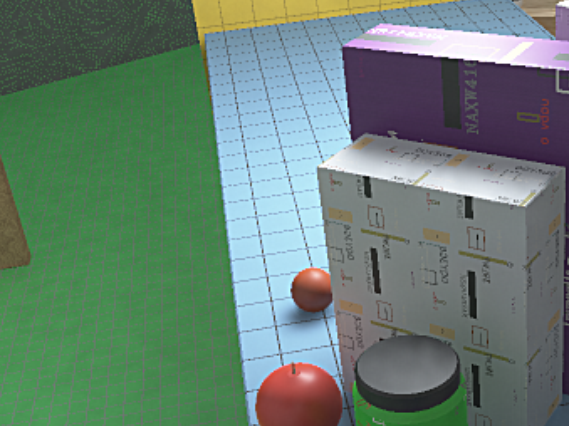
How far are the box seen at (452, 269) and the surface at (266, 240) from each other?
40.6 cm
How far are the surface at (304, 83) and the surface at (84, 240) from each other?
155.4 cm
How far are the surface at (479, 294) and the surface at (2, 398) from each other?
179.0 cm
